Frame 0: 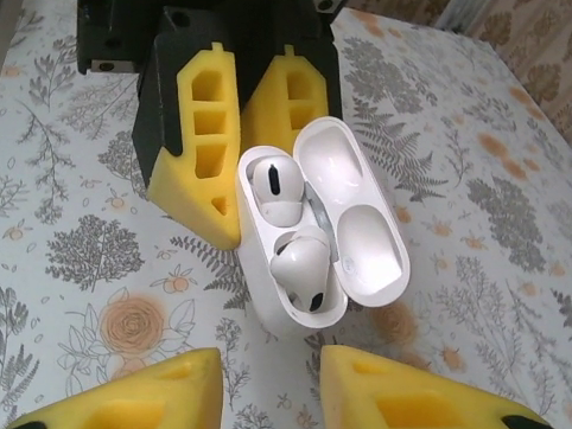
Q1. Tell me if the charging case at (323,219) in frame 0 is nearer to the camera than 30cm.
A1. yes

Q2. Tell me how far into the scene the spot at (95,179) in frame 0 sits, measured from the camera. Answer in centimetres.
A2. 35.0cm

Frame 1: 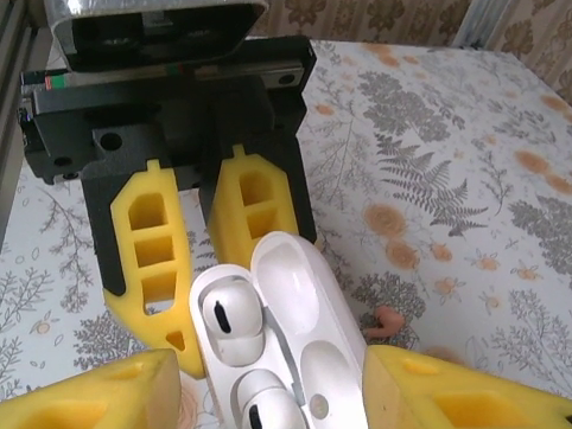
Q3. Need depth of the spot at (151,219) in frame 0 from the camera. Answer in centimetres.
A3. 34.7cm

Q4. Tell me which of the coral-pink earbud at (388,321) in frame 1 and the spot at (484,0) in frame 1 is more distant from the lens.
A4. the spot at (484,0) in frame 1

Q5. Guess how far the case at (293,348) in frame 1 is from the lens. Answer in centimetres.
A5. 11.9cm

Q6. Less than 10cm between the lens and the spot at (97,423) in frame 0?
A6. yes

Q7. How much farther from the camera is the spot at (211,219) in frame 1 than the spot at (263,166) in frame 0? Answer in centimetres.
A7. 2.3cm

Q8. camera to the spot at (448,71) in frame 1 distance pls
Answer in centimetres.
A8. 68.3cm

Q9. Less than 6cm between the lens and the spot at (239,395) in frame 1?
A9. no

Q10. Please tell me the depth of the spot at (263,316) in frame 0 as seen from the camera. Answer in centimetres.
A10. 14.3cm

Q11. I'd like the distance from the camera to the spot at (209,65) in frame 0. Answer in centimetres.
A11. 14.3cm

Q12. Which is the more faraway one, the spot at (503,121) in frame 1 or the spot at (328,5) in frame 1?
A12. the spot at (328,5) in frame 1

